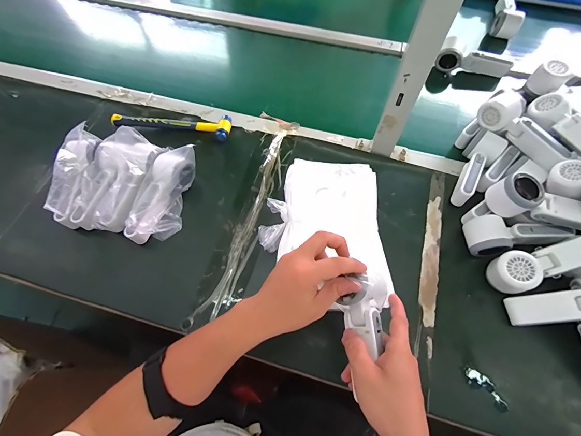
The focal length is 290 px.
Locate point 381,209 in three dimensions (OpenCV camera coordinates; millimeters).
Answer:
(161, -14, 520)

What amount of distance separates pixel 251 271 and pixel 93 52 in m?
1.601

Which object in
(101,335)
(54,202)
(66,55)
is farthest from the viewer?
(66,55)

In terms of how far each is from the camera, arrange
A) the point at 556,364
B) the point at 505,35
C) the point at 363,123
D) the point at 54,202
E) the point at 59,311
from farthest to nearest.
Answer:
the point at 59,311 → the point at 505,35 → the point at 363,123 → the point at 54,202 → the point at 556,364

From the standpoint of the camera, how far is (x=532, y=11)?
85.7 centimetres

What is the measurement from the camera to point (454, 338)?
17.53 inches

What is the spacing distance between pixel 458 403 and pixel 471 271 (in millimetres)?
203

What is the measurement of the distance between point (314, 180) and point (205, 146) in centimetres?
25.0

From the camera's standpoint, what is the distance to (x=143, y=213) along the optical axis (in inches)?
18.74

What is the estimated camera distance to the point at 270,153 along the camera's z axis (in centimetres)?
58.5

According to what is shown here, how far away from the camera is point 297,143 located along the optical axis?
581 mm

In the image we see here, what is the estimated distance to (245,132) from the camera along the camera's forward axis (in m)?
0.612

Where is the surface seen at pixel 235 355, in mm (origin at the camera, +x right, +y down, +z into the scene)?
(-61, 151, 322)

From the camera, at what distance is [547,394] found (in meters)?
0.413

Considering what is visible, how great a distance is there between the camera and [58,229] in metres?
0.539

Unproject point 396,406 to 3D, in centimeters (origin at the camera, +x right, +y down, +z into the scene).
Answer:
(10.4, 18.5, 28.7)

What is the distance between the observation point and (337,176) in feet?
1.607

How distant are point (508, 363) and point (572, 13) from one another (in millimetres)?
1005

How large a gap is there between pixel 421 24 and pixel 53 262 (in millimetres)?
674

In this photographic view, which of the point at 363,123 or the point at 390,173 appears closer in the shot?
the point at 390,173

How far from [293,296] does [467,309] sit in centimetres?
32.6

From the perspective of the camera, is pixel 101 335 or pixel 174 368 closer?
pixel 174 368

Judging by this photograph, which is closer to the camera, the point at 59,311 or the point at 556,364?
the point at 556,364
